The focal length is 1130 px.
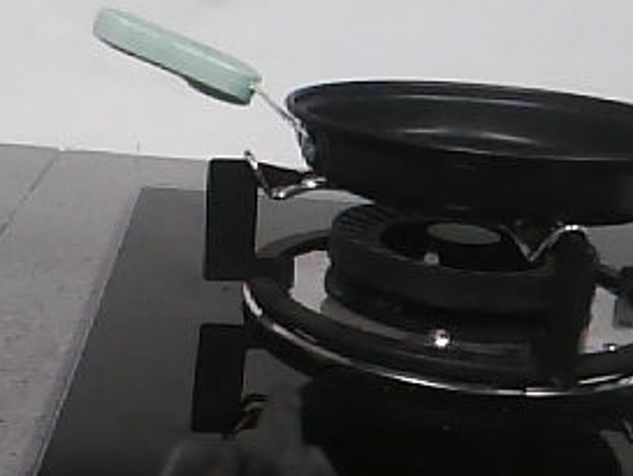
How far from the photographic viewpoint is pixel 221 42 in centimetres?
72.4

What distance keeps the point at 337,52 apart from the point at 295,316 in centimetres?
33.4

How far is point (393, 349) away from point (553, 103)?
0.577ft

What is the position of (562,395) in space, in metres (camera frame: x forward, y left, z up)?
(0.403, -0.086, -0.055)

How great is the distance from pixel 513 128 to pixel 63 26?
0.32 m

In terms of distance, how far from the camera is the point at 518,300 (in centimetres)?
42.2

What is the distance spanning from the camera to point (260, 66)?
0.73 meters

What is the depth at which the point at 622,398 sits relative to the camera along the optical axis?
1.364ft

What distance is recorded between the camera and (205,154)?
74.5 centimetres

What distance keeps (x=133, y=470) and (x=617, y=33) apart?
51.0 cm

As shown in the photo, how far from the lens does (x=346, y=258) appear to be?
0.45 m

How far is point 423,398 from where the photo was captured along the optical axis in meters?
0.40

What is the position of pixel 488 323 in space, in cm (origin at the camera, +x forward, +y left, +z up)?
(42.7, -6.4, -3.2)

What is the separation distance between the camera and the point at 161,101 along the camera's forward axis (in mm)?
733

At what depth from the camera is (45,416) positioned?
36.5 centimetres

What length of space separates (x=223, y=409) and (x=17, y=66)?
0.41 m

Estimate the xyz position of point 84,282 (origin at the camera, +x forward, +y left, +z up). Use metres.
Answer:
(0.492, 0.101, -0.019)
